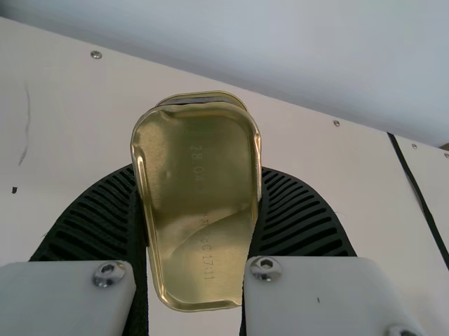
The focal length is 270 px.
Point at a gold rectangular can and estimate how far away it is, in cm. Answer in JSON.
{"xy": [195, 143], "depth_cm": 10.0}
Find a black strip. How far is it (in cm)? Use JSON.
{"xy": [431, 222], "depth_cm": 52.5}
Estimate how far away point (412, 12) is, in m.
0.41
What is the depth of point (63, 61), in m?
0.34
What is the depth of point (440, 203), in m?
0.57
